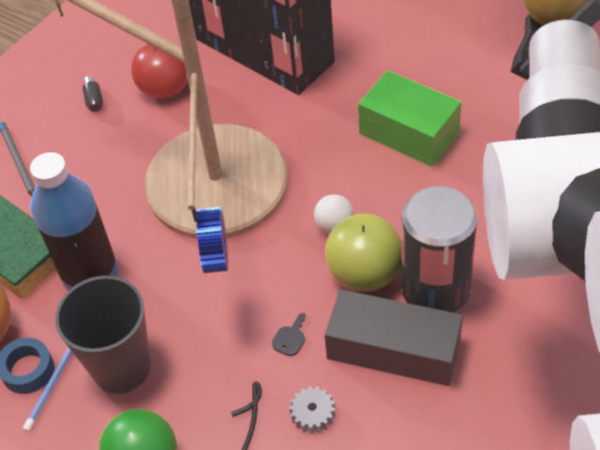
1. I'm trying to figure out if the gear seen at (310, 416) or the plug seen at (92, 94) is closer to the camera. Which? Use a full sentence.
From the camera's viewpoint, the closer of the gear seen at (310, 416) and the plug seen at (92, 94) is the gear.
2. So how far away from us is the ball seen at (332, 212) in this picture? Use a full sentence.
Looking through the camera, the ball seen at (332, 212) is about 1059 mm away.
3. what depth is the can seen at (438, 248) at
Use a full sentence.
The can seen at (438, 248) is at a depth of 930 mm.
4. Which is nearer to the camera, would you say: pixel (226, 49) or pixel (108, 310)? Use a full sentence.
Of pixel (108, 310) and pixel (226, 49), the one nearer the lens is pixel (108, 310).
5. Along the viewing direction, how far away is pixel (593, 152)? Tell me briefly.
Measured from the camera, pixel (593, 152) is 763 mm away.
